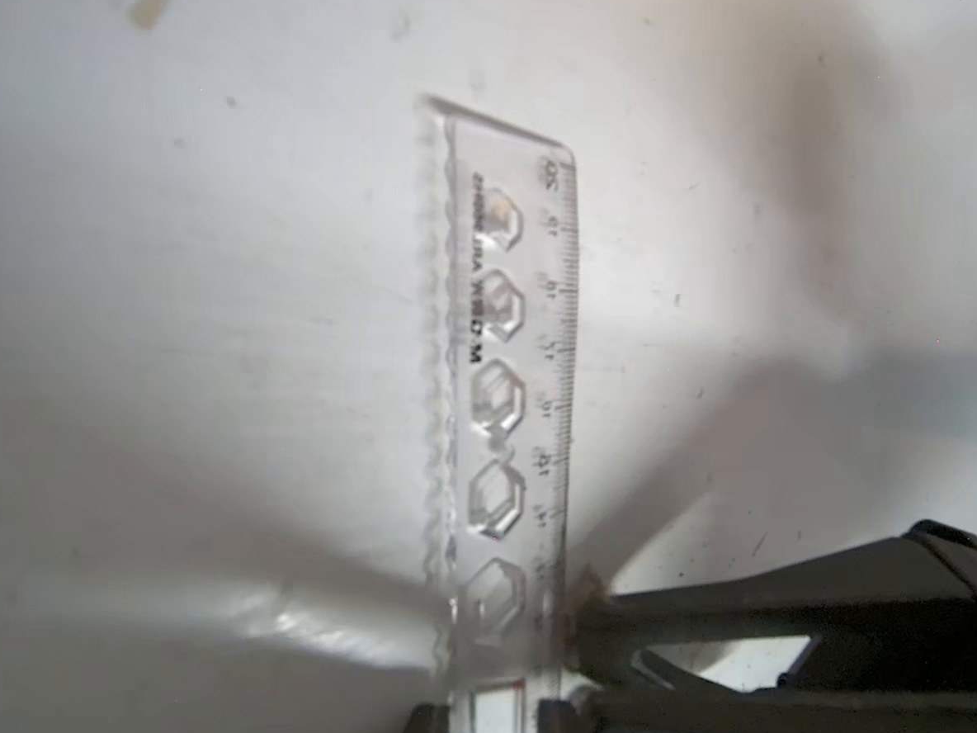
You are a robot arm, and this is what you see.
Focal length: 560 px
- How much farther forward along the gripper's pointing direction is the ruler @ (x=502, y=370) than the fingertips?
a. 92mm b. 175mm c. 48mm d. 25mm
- d.
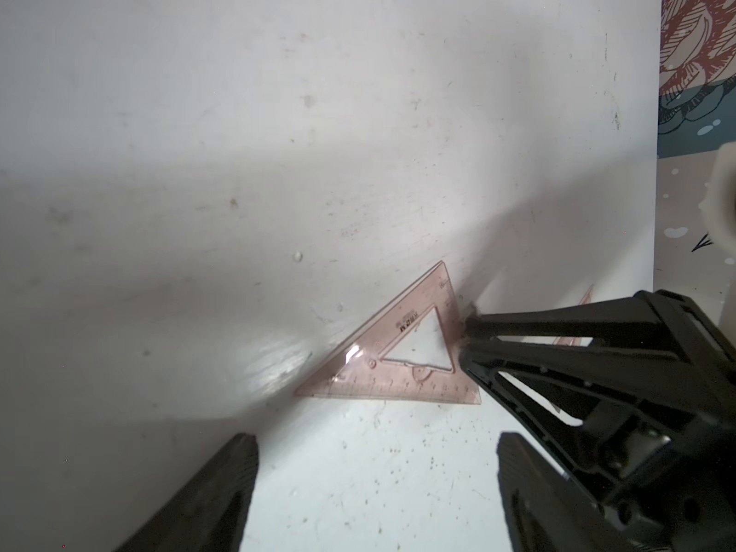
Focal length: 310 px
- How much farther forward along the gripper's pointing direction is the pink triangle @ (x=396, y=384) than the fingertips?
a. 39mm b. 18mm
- a.
